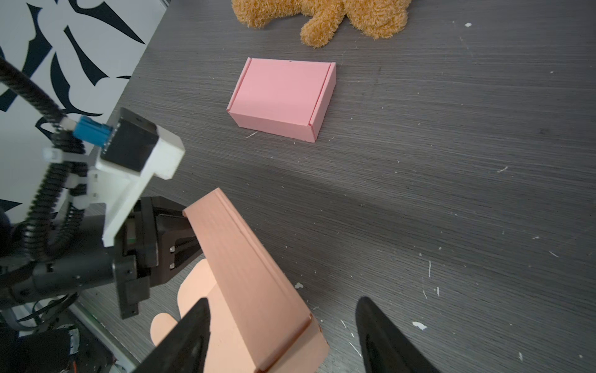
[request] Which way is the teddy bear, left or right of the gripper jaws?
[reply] right
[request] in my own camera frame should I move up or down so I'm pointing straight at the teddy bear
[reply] up
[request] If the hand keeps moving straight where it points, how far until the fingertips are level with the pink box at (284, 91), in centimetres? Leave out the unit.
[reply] 28.7
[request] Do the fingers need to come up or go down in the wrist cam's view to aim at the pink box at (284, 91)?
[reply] up
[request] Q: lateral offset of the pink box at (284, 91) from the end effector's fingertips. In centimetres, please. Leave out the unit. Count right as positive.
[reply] 0.4
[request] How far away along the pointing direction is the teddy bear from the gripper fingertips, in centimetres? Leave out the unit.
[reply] 32.4
